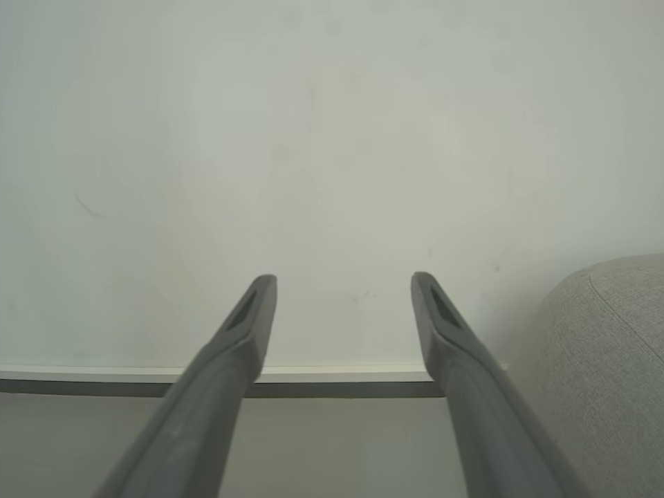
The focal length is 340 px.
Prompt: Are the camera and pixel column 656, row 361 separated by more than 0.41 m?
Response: no

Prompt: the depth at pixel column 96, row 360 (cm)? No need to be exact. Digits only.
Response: 57

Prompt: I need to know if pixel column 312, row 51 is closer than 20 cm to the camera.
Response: no

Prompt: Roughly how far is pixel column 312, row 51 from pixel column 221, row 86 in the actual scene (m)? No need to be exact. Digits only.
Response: 0.10

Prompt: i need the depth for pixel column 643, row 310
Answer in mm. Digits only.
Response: 248

